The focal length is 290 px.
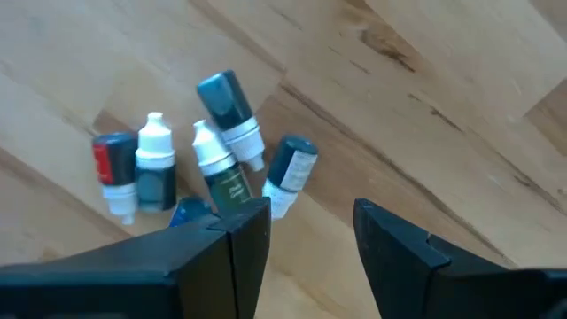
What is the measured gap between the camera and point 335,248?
169 millimetres

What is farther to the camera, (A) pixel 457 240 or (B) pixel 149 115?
(A) pixel 457 240

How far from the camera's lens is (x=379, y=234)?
3.20 inches

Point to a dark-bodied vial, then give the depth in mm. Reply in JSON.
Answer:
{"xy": [231, 106], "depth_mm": 129}

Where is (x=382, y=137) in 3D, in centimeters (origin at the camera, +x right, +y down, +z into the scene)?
(4.8, -1.1, 14.7)

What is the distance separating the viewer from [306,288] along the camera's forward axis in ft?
0.59

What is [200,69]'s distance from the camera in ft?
0.46

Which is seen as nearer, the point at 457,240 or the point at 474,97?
the point at 474,97

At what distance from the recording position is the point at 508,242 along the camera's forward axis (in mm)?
162

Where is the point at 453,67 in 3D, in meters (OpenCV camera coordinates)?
(0.078, -0.043, 0.134)

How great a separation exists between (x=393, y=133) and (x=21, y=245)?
9.17 inches

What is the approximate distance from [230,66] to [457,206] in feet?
0.47

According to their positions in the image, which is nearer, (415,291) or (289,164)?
(415,291)

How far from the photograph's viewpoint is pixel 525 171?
0.487 ft

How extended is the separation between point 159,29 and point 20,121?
0.09 m

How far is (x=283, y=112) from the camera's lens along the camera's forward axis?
0.476 feet

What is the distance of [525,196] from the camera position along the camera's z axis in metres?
0.15

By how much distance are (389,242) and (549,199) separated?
138 millimetres
